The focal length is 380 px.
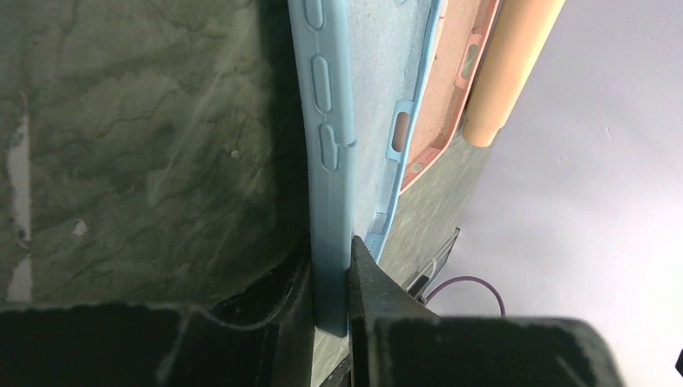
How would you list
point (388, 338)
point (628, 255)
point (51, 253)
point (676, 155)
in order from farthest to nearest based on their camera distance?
point (628, 255) → point (676, 155) → point (51, 253) → point (388, 338)

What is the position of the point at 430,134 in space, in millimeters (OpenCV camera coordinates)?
(52, -34, 219)

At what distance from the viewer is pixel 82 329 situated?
0.03 meters

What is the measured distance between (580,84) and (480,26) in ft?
1.46

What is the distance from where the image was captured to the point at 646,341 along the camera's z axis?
556 millimetres

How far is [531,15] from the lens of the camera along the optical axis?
21.6cm

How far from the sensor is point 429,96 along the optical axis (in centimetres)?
18.7

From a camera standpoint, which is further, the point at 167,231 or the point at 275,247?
the point at 275,247

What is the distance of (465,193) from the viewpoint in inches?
20.86

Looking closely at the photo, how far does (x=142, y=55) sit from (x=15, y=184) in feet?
0.09

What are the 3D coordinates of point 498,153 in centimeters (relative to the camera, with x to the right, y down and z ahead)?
(25.9, -6.5, 61.2)

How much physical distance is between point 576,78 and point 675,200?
0.22 metres

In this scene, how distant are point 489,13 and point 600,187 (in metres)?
0.48

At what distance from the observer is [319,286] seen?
122mm

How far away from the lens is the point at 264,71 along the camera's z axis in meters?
0.09

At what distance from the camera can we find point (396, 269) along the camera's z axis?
1.109 feet

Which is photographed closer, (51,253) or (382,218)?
(51,253)
